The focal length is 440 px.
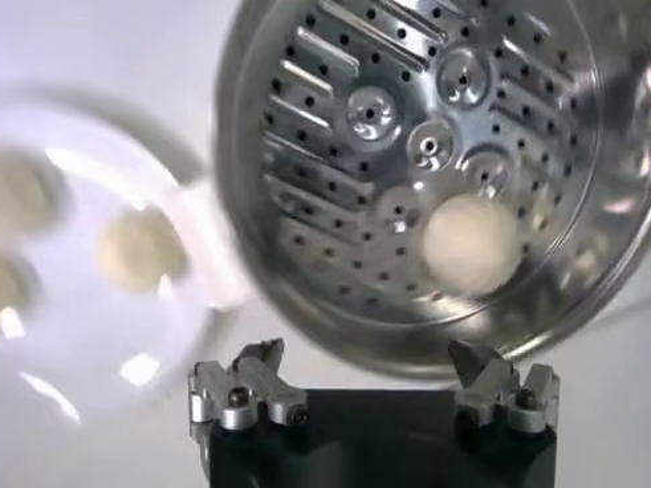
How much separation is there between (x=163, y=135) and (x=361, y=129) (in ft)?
0.71

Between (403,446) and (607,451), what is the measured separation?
0.37 meters

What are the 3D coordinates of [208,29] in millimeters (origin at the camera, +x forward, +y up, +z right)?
(415, 202, -110)

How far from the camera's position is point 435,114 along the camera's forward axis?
0.33 metres

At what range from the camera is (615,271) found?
28.7cm

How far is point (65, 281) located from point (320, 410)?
0.39 m

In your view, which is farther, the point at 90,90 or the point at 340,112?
the point at 90,90

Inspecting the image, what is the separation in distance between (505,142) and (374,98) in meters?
0.11

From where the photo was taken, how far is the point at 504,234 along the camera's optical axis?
318mm

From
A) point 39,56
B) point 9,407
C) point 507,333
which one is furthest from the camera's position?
point 9,407

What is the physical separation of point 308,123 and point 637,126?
237 mm

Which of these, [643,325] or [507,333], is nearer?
[507,333]

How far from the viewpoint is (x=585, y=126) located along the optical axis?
0.33m

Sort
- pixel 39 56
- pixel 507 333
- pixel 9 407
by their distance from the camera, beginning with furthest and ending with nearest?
pixel 9 407, pixel 39 56, pixel 507 333

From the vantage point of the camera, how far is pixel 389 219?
34.0cm

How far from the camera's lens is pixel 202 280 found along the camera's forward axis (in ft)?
1.52

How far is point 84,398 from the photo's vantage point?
47.6cm

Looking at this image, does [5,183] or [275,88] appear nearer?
[275,88]

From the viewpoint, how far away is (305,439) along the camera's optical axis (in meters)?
0.14

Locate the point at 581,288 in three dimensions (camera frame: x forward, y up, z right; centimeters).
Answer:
(29.4, -3.1, 18.0)

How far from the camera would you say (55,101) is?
40.9cm

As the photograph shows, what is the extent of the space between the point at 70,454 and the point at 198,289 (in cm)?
23.6

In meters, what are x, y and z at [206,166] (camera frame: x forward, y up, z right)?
(0.444, 0.078, -0.120)
